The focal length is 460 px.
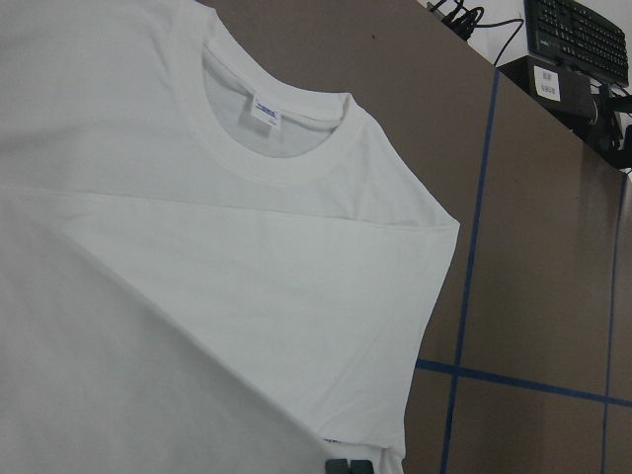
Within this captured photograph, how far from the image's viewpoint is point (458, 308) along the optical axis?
537 millimetres

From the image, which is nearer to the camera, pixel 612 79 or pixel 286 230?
pixel 286 230

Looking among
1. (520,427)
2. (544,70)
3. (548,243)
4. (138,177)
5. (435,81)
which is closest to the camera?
(138,177)

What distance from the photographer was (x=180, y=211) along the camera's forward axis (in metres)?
0.35

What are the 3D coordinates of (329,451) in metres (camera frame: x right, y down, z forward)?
(0.006, 0.092, 0.200)

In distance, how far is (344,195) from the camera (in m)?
0.44

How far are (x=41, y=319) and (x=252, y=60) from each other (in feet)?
0.85

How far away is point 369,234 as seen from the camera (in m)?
0.46

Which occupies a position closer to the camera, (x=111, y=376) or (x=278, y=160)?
(x=111, y=376)

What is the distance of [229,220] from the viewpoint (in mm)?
371

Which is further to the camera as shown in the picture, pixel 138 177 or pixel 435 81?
pixel 435 81

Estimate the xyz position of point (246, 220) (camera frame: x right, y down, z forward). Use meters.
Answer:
(-0.058, -0.016, 0.380)

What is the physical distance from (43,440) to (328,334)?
229 millimetres

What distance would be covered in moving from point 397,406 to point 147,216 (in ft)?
0.98

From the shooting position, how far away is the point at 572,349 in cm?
69.1

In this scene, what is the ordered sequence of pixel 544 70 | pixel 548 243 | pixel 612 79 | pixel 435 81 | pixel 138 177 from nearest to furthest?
pixel 138 177, pixel 435 81, pixel 548 243, pixel 544 70, pixel 612 79

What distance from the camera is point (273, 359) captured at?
0.38 m

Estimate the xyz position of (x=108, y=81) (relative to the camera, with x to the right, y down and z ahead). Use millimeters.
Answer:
(-146, -111, 322)

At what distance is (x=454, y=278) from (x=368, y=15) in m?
0.31

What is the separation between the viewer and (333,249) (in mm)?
431

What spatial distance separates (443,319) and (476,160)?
207mm

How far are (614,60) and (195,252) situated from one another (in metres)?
1.15

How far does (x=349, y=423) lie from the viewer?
16.53 inches
